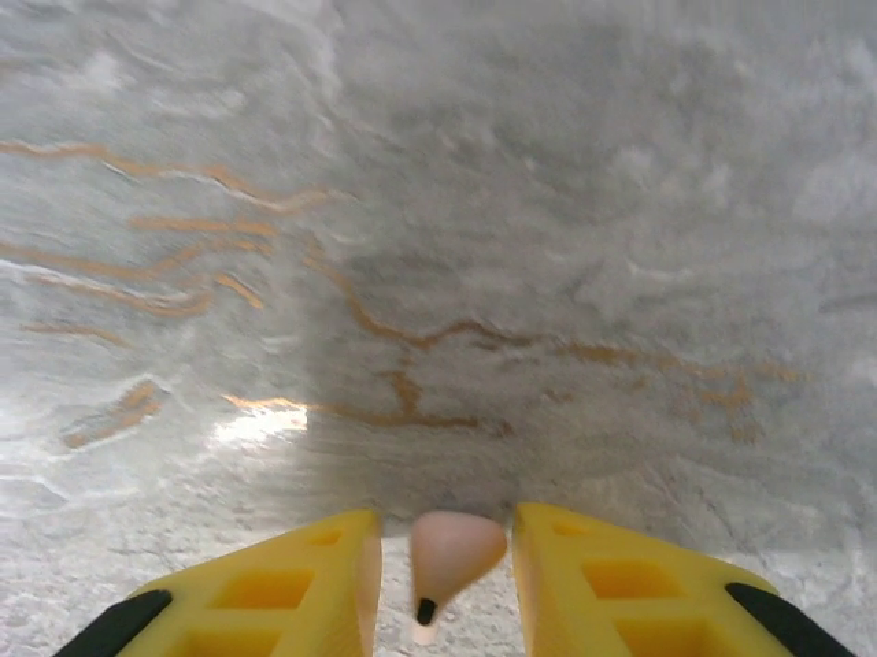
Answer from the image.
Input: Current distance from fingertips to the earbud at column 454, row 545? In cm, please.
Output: 0.4 cm
